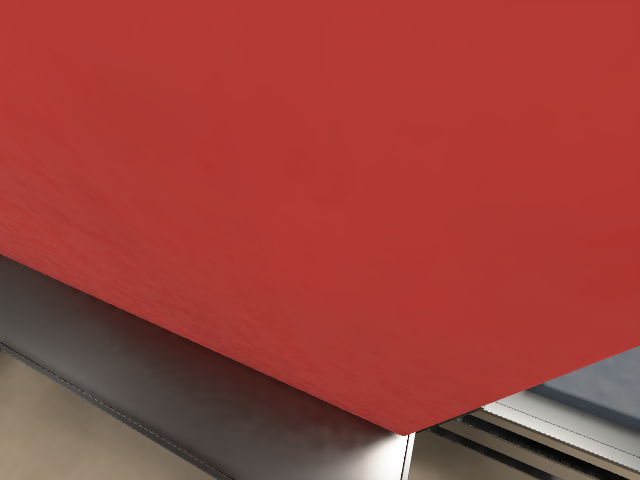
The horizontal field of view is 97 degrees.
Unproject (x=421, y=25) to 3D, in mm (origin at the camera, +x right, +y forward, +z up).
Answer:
(30, 83, 64)

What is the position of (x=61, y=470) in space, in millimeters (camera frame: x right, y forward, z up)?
(-1210, 1313, -1079)

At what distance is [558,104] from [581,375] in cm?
86.9

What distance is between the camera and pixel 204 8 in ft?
0.340

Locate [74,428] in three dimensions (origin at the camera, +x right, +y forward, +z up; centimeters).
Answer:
(-124.0, 141.6, -95.2)

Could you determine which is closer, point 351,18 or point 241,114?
point 351,18

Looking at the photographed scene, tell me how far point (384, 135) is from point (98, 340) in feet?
3.511

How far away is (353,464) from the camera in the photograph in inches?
25.20

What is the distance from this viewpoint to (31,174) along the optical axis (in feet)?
0.992

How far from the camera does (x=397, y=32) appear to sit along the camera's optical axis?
87mm

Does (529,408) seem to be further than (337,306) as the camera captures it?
Yes

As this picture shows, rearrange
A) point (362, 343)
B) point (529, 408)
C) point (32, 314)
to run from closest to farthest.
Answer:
point (362, 343) → point (529, 408) → point (32, 314)

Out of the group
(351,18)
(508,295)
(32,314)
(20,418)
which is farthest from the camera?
(20,418)

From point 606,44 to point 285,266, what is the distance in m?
0.206

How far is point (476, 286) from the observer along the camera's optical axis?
162mm

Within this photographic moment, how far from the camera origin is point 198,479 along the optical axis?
4.167ft

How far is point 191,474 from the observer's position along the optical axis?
1282 millimetres

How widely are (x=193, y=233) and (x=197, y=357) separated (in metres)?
0.688

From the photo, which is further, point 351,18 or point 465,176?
point 465,176

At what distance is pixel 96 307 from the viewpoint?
3.013ft

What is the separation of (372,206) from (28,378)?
91.97 inches

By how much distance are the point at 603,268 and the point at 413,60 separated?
0.120 meters

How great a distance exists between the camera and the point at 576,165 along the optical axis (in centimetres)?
9.6
